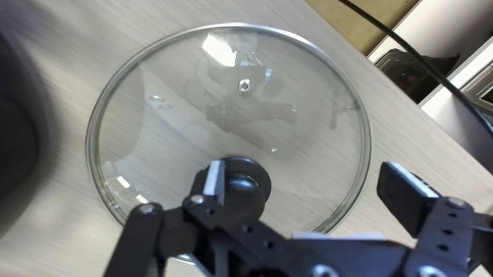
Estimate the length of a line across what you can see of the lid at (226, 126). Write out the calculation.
Real size ≈ 22.8 cm
Opposite edges: (91, 116), (369, 137)
Size in pixels = sqrt((369 - 91)^2 + (137 - 116)^2) = 279 px
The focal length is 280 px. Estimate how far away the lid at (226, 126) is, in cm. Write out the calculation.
Distance = focal length * real size / size in pixels = 280 * 22.8 / 279 = 22.9 cm
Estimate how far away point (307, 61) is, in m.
0.209
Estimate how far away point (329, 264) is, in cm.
7.5
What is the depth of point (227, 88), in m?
0.216
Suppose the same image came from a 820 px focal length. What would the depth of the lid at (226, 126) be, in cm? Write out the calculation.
Distance = focal length * real size / size in pixels = 820 * 22.8 / 279 = 67.0 cm
